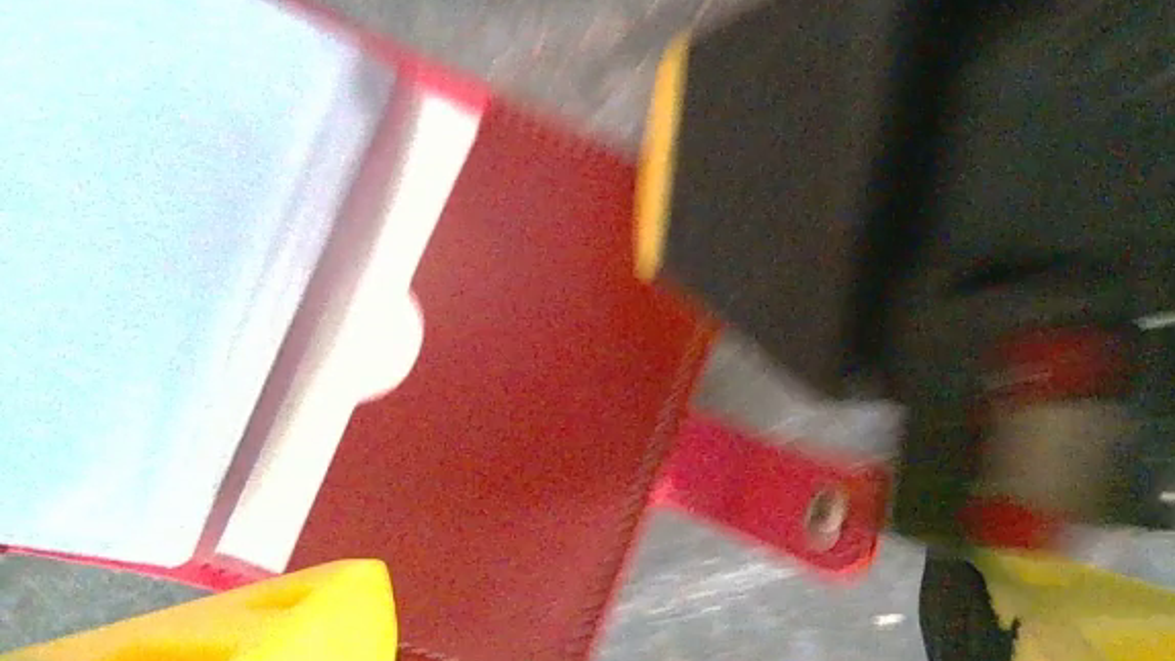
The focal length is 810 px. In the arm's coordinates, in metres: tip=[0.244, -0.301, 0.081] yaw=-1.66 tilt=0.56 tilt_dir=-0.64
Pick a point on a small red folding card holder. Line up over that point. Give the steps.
Small red folding card holder: at (523, 443)
Going straight down, the gripper lands at: (551, 463)
Offset right in the image: about -0.005 m
Offset up in the image: about 0.005 m
Image right, in the arm's axes = (cos(yaw), sin(yaw)) = (cos(-1.66), sin(-1.66)) = (-0.089, -0.996)
Image up, in the arm's axes = (-sin(yaw), cos(yaw)) = (0.996, -0.089)
Move = offset right * image right + offset up * image up = -0.005 * (-0.089, -0.996) + 0.005 * (0.996, -0.089) = (0.005, 0.005) m
Goal = tip + move = (0.244, -0.301) + (0.005, 0.005) = (0.249, -0.296) m
Length of the move = sqrt(0.005^2 + 0.005^2) = 0.007 m
Already lined up (within 0.02 m)? 0.007 < 0.02, so yes
